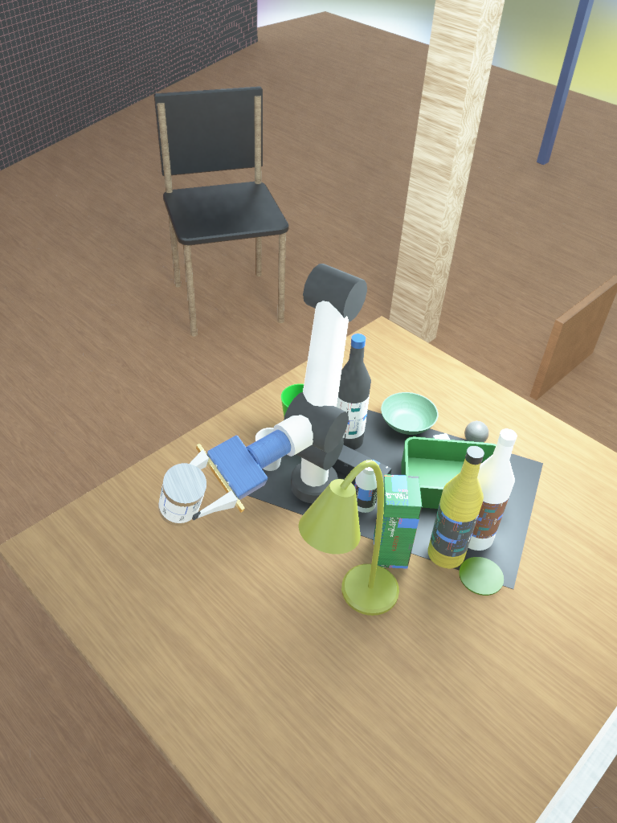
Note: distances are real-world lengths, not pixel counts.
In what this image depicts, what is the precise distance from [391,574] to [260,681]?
13.01 inches

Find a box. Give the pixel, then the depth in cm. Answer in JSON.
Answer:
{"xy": [399, 520], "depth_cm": 134.5}

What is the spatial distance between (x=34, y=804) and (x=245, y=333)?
1894 millimetres

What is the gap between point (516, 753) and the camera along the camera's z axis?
3.921ft

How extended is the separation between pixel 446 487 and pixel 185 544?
53.9 cm

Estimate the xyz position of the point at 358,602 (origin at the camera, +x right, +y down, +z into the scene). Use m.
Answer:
(0.096, 0.363, 1.371)

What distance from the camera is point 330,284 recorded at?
1.237 metres

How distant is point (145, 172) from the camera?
162.34 inches

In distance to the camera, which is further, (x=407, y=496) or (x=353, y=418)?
(x=353, y=418)

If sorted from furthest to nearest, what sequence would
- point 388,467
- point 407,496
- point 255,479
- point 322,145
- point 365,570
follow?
point 322,145 > point 388,467 > point 365,570 > point 407,496 > point 255,479

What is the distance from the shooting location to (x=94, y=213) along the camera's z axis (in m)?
3.755

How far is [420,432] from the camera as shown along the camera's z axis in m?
1.697

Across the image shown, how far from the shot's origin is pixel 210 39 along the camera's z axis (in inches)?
211.60

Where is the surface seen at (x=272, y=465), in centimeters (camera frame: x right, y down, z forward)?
(-8.0, 12.1, 161.3)

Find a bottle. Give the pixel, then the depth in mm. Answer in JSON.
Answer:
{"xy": [354, 393], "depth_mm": 1560}

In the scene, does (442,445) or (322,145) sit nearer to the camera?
(442,445)

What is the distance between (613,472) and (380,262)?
2.076 m

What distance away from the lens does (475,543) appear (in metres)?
1.478

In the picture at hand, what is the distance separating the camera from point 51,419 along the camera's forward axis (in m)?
2.638
